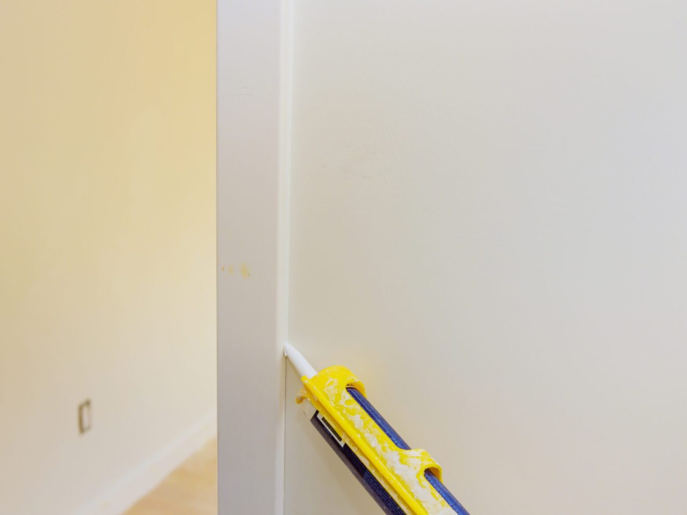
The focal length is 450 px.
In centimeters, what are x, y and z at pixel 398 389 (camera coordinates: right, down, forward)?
(7, 16, 55)

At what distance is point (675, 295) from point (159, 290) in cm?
169

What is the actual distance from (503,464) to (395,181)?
1.14ft

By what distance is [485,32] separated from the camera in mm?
469

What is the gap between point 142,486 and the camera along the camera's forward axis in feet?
5.66

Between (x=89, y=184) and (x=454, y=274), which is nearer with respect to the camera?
(x=454, y=274)

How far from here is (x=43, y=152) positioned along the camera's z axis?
4.07 feet

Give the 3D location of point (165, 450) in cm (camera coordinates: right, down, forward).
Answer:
(-76, 82, 187)

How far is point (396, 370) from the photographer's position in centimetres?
54

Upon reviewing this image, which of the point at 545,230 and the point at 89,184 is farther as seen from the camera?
the point at 89,184

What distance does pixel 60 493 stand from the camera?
139 centimetres

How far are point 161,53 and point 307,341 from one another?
151cm

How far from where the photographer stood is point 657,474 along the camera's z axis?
46cm

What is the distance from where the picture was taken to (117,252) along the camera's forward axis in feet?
5.00

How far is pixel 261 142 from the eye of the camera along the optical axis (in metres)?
0.55

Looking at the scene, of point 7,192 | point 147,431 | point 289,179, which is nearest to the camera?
point 289,179

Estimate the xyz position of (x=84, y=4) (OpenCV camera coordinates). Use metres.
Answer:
(-0.77, -0.75, 1.30)

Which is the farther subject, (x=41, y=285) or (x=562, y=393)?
(x=41, y=285)

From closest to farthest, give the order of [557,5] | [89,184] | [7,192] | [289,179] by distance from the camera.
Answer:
[557,5] → [289,179] → [7,192] → [89,184]

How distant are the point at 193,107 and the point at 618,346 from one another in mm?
1811

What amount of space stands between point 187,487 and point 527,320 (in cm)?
178

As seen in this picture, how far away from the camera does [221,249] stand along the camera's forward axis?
585 millimetres

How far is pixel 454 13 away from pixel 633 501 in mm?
548
